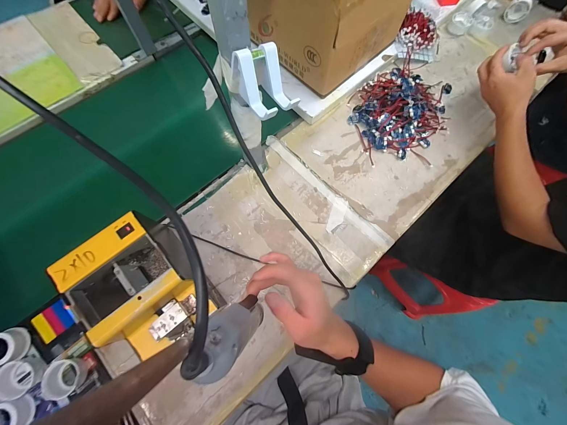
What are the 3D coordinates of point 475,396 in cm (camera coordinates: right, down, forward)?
(23.6, 22.6, 29.5)

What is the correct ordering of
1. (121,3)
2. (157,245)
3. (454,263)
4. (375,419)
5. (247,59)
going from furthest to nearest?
(454,263) → (121,3) → (375,419) → (157,245) → (247,59)

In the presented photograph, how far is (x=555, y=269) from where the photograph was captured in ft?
1.553

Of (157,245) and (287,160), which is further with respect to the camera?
(287,160)

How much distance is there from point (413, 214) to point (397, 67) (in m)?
0.392

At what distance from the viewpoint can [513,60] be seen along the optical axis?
480 mm

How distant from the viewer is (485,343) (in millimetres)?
1059

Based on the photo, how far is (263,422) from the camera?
1.483 feet

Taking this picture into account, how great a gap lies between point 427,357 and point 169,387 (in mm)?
1090

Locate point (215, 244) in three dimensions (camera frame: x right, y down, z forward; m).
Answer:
(-0.134, 0.064, 0.477)

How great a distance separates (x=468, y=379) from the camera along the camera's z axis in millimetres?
317

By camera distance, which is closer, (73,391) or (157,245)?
(157,245)

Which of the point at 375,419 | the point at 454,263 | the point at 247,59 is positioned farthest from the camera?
the point at 454,263

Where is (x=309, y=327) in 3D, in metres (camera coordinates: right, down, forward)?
(0.027, 0.117, 0.244)

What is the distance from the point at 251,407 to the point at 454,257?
0.628m

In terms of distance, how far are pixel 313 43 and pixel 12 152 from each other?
717mm

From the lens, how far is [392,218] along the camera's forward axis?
494mm

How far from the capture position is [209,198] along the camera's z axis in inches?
19.94

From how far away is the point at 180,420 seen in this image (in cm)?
38.1

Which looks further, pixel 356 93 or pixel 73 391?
pixel 356 93

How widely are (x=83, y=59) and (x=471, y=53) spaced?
102.7 cm

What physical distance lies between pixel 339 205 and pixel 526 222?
1.104 ft

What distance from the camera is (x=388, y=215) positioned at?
0.497m
